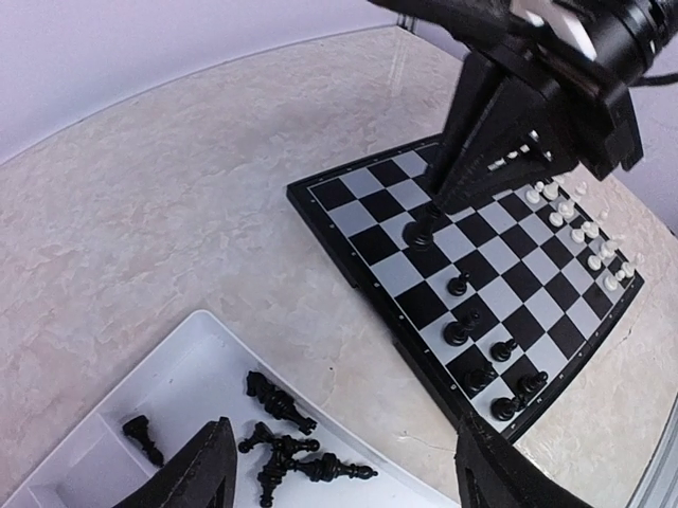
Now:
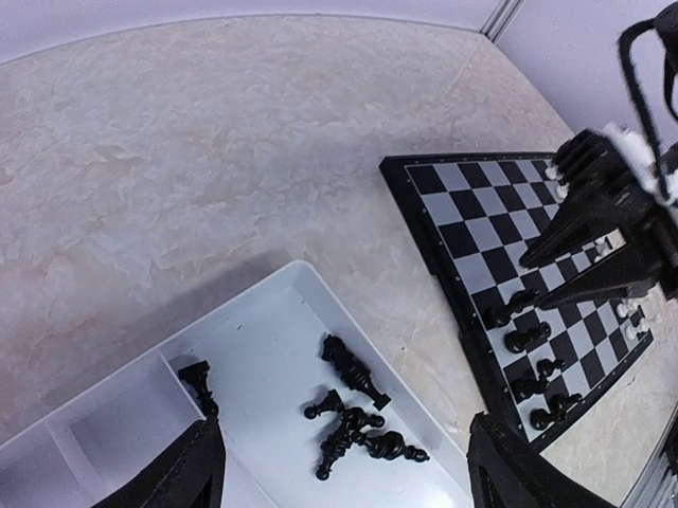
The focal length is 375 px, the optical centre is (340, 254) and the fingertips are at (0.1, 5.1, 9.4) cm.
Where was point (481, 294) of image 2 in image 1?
[407, 294]
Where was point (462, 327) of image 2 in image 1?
[394, 332]
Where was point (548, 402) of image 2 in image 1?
[512, 388]
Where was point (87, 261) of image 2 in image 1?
[46, 350]
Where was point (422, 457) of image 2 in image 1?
[368, 474]
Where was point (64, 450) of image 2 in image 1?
[47, 506]
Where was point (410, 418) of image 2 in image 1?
[343, 437]
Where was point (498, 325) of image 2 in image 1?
[433, 321]
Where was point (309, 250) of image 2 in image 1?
[226, 295]
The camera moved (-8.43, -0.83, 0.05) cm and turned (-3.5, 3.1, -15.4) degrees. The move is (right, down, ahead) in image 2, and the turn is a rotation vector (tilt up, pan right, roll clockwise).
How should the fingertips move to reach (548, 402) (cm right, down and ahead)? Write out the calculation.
Same point in image 1: (512, 388)
Lens distortion: too large to triangulate
Estimated depth ≈ 25.6 cm
Right of the camera ≈ 16.9 cm
Down from the camera ≈ 12.0 cm
Offset = (right, down, depth) − fingertips = (16.9, 12.0, 25.6) − (0.1, 5.1, 9.4) = (16.8, 6.9, 16.2) cm
Between the fingers? no
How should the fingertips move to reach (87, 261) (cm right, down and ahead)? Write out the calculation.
Same point in image 1: (46, 350)
Lens distortion: too large to triangulate
Estimated depth ≈ 21.9 cm
Right of the camera ≈ -17.6 cm
Down from the camera ≈ 0.5 cm
Offset = (right, down, depth) − fingertips = (-17.6, 0.5, 21.9) − (0.1, 5.1, 9.4) = (-17.7, -4.6, 12.5) cm
Between the fingers? no
